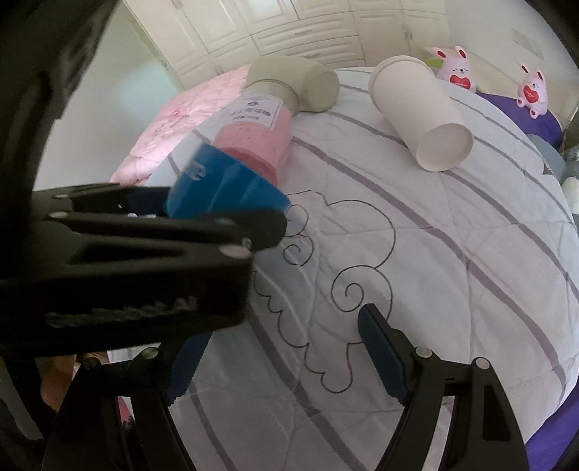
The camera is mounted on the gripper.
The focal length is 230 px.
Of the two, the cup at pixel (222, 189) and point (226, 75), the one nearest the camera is the cup at pixel (222, 189).
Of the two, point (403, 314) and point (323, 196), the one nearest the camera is point (403, 314).
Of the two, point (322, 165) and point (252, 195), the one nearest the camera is point (252, 195).
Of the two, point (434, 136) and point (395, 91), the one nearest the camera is point (434, 136).
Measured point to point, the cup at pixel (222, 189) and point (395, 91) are 16 centimeters apart.
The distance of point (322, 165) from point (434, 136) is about 10 centimeters.
